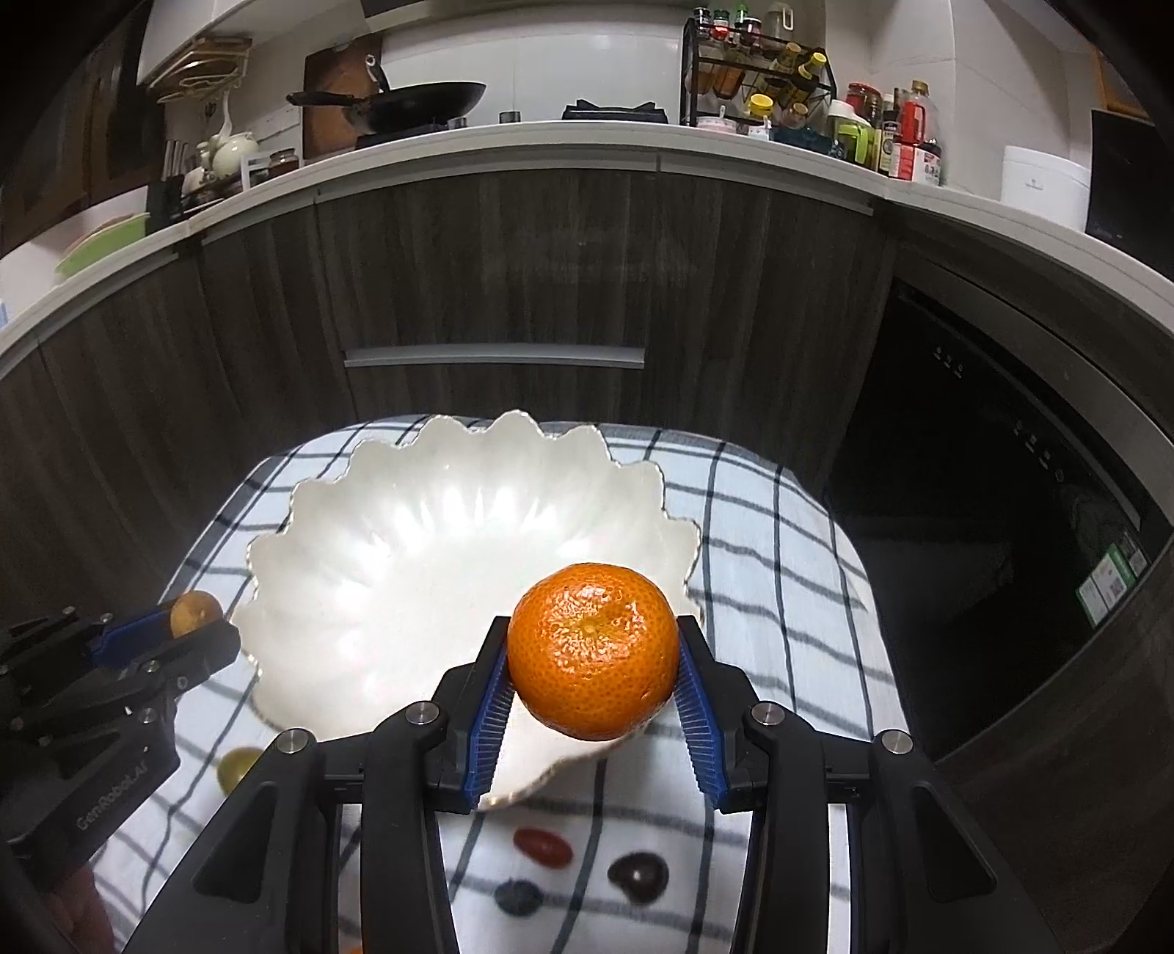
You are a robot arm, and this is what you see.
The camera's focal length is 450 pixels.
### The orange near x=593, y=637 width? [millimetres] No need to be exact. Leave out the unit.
39

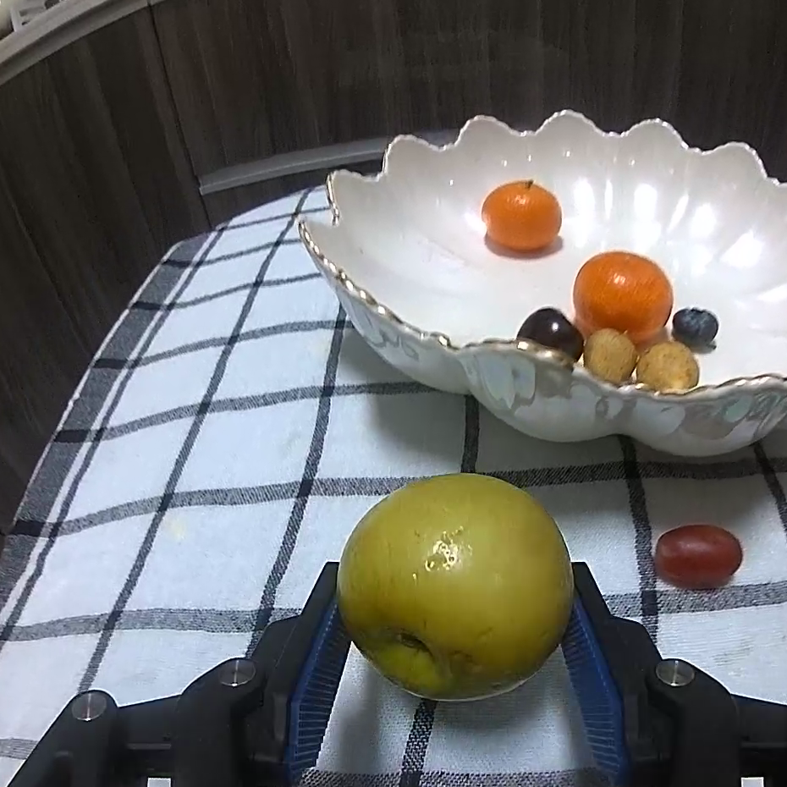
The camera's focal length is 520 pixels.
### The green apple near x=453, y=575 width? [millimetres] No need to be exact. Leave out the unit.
44

